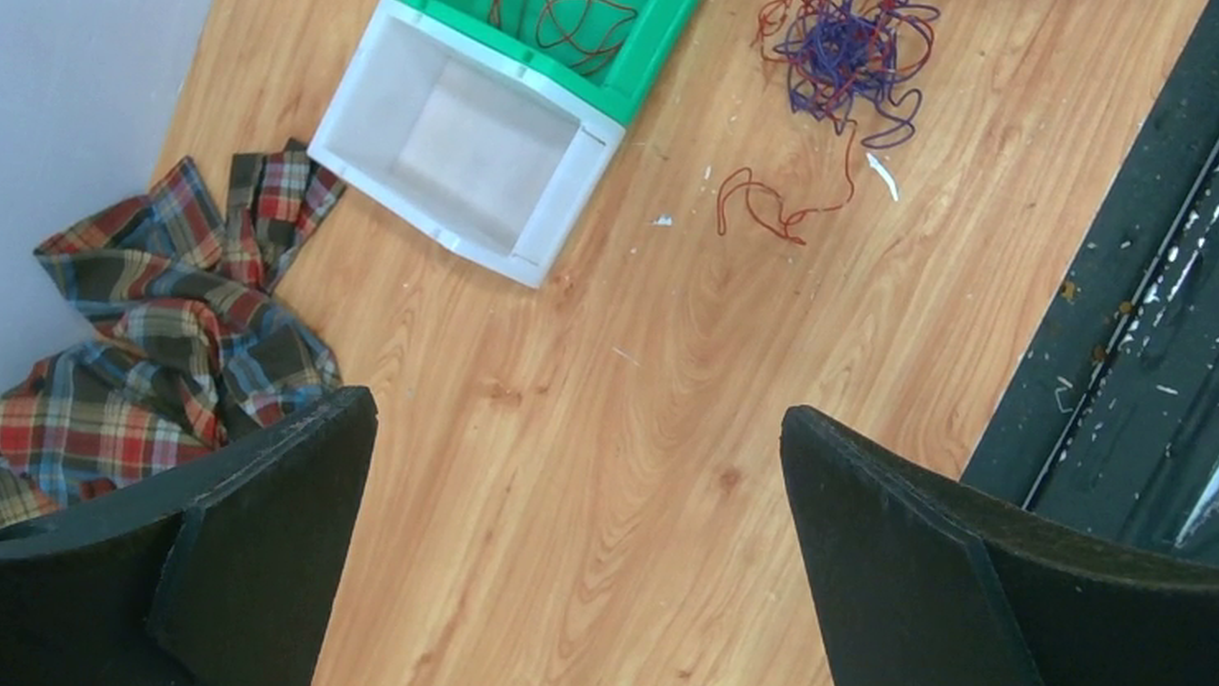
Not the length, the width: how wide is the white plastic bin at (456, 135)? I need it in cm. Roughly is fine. 12cm.
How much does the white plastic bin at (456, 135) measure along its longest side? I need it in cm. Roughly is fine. 19cm.
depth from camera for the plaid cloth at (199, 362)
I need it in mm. 571mm.
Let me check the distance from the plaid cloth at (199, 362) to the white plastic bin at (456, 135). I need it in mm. 278mm.
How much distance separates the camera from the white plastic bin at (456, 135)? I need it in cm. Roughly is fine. 54cm.
